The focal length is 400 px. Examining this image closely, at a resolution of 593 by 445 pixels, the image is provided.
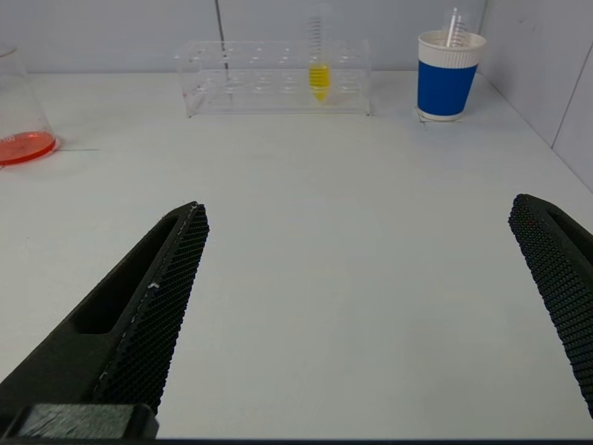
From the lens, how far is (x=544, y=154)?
419 mm

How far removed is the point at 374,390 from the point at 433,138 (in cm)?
32.5

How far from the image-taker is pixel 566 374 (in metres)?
0.220

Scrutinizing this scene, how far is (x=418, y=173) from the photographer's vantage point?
1.313ft

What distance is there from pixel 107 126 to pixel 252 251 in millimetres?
314

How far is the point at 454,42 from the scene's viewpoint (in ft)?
1.555

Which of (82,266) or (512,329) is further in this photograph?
(82,266)

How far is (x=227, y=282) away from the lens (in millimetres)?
295

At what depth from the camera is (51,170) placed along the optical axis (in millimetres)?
436

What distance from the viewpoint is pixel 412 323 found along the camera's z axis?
0.841 feet

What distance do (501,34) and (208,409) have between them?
59.9 cm

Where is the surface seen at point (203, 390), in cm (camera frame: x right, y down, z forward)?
(-5.2, 9.5, 23.0)

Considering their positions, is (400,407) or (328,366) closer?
(400,407)

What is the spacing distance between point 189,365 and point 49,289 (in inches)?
5.15

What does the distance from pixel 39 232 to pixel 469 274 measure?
0.352 m

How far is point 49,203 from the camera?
1.273 ft

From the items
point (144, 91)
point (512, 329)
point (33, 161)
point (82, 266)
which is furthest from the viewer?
point (144, 91)

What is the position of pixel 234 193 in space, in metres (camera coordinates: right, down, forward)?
(-0.058, -0.027, 0.386)

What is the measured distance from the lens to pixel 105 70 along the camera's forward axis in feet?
2.259

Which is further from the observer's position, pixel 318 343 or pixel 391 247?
pixel 391 247

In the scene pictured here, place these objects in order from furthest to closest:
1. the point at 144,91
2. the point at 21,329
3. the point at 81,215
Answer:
the point at 144,91
the point at 81,215
the point at 21,329

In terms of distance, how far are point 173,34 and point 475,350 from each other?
626 mm

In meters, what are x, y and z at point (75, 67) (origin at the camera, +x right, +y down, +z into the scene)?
(-0.361, -0.253, 0.689)
